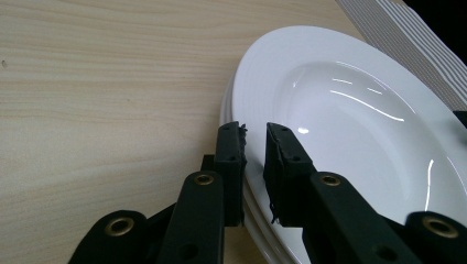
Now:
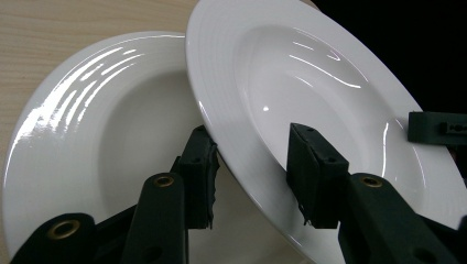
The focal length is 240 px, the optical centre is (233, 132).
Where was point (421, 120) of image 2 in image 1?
moved
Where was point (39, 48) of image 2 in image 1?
[187, 52]
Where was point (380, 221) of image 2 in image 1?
on the gripper
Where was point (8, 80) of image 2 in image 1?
[174, 79]
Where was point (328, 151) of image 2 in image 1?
on the gripper
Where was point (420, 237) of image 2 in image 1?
on the gripper
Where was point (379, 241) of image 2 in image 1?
on the gripper
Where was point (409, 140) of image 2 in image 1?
out of view
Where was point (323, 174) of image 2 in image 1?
on the gripper
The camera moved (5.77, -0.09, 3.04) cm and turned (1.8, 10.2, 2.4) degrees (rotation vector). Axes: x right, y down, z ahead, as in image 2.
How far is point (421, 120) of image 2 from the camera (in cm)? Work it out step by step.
Match in image 1: it moved, so can't triangulate
Depth ≈ 18.2 cm
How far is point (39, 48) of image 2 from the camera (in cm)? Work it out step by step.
Match in image 1: (187, 52)
Lens distortion: small
With the camera's turn undone = (187, 52) rotated by (-1.8, -10.2, -2.4) degrees = (138, 59)
Parallax in x = 138 - 39 = 99 px
Pixels from centre = 138 - 233 = -95 px
Depth = (focal length * move right - pixels from centre * move ahead) / parallax = (240 * 5.77 - (-95) * 3.04) / 99 = (1384.8 - (-288.8)) / 99 = 1673.6 / 99 = 16.9 cm
